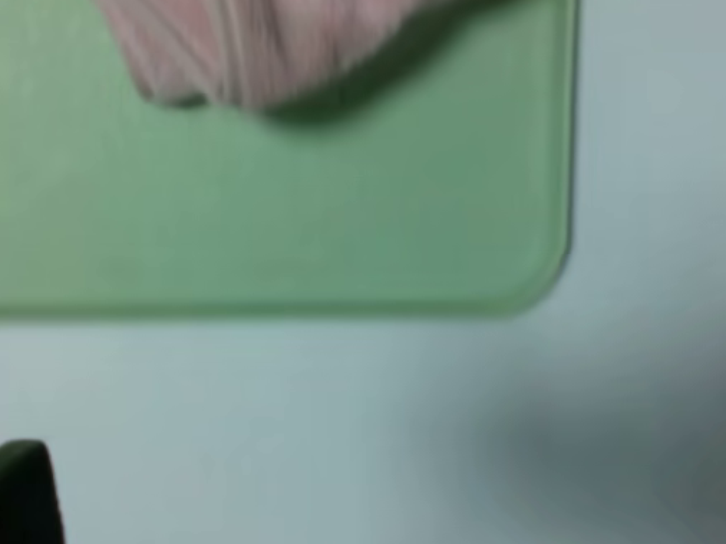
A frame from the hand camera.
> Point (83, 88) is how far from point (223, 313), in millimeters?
98 mm
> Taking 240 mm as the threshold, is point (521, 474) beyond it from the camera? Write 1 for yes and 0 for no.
1
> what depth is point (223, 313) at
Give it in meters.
0.338 m
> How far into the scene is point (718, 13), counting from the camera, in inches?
13.0 in
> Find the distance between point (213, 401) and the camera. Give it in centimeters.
34.3 cm
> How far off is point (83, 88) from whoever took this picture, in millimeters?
328 mm
